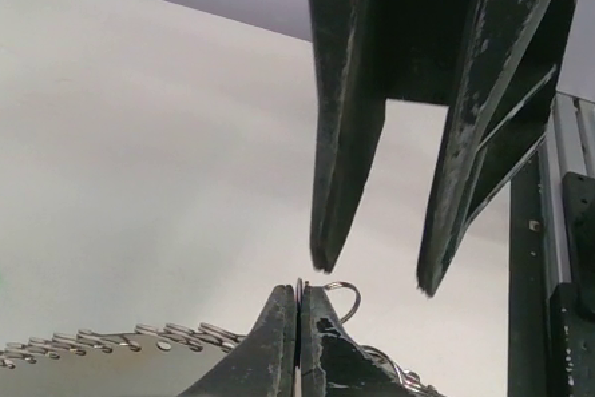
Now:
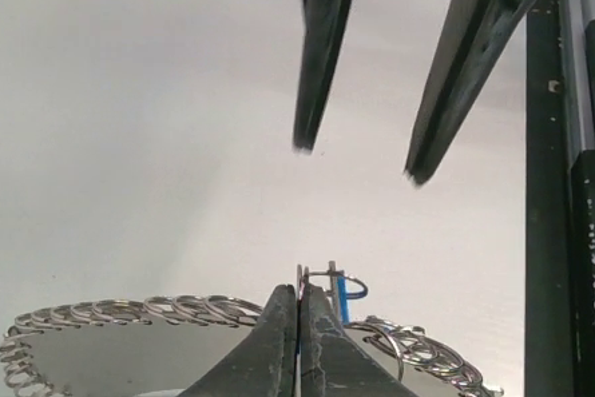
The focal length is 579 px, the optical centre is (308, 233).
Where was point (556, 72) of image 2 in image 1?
[536, 214]
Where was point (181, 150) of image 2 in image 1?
[196, 244]
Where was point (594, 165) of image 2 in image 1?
[570, 296]
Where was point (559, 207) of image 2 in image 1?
[538, 332]
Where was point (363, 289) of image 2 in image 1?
hidden
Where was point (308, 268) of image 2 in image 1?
hidden
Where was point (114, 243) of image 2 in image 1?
[126, 321]
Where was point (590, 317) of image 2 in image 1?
out of view
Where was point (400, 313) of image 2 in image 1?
out of view
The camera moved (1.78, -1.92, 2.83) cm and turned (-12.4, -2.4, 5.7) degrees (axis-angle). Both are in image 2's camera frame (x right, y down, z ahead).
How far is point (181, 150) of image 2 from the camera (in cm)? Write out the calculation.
Same point in image 1: (196, 244)
Lens distortion: small
Without the rotation = (196, 244) rotated by (12.4, 2.4, -5.7) degrees = (215, 128)
Shift in x = 215 - 181 = 34 px
Pixels from centre = 215 - 308 = -93 px
Depth = (focal length * move right - pixels from centre * move ahead) / shift = (579 * 1.78 - (-93) * 2.83) / 34 = (1030.62 - (-263.19)) / 34 = 1293.81 / 34 = 38.1 cm
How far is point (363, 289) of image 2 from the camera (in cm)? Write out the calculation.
Same point in image 1: hidden, so can't triangulate
Estimated depth ≈ 32.9 cm
